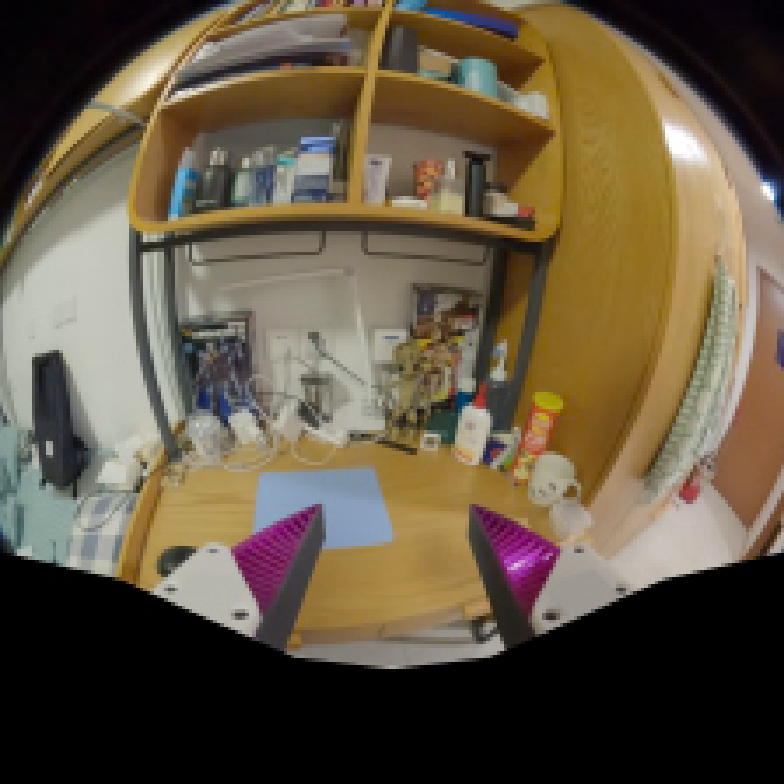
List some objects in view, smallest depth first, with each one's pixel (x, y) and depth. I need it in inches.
- blue bottle: [187, 180]; 13.7 in
- black computer mouse: [173, 558]; 14.5 in
- red chip canister: [547, 407]; 22.4 in
- white mug: [554, 474]; 23.0 in
- blue mat: [351, 502]; 23.5 in
- white bottle: [474, 425]; 26.3 in
- white power strip: [327, 432]; 29.5 in
- blue bottle: [467, 386]; 32.8 in

